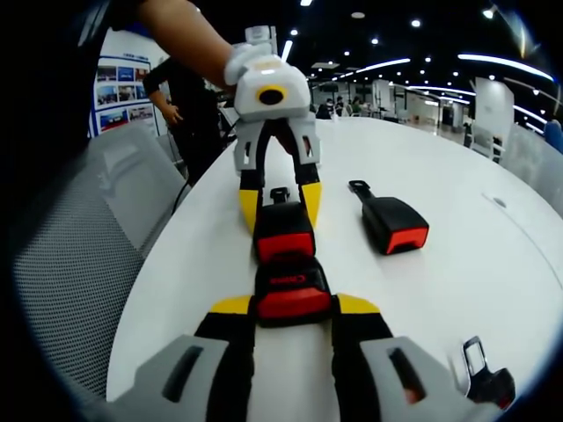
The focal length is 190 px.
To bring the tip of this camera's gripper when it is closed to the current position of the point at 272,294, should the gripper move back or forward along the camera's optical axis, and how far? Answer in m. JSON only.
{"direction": "back", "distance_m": 0.021}

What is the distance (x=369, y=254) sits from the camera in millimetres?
156

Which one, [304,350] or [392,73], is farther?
[392,73]

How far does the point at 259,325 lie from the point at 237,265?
6.5cm

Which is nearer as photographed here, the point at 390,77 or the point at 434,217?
the point at 434,217

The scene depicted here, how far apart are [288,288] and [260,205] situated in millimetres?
112

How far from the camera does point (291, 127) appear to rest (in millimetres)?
187

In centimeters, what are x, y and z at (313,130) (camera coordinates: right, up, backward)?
(2.8, 9.4, -18.8)

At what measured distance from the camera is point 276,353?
3.65 inches

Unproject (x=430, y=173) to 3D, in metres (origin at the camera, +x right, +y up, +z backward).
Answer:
(0.305, 0.090, -0.304)

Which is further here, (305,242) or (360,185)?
(360,185)

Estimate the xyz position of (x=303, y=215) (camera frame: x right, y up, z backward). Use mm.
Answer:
(14, 0, -170)

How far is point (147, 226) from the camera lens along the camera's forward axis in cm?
24.1

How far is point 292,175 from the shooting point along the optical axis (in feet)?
1.087

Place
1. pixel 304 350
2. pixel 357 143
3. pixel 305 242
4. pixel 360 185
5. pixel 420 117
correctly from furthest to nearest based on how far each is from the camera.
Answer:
pixel 420 117 > pixel 357 143 > pixel 360 185 > pixel 305 242 > pixel 304 350

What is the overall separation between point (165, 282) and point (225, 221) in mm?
108

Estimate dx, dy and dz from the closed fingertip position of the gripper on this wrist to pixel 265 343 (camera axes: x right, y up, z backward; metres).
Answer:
(-0.019, -0.022, 0.026)

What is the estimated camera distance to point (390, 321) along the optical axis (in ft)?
0.326

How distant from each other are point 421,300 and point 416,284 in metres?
0.016

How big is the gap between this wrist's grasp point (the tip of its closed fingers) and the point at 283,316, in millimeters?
25

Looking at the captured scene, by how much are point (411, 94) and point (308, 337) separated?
692.9cm

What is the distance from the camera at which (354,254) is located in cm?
15.9

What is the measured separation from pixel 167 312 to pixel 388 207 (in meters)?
0.229

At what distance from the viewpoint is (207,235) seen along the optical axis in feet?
0.670

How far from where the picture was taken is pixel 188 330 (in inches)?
4.14

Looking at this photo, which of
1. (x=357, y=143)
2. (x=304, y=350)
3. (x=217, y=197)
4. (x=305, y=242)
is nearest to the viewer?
(x=304, y=350)

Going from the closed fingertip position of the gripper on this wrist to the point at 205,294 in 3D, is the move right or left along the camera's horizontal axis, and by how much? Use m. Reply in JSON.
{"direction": "left", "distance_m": 0.074}
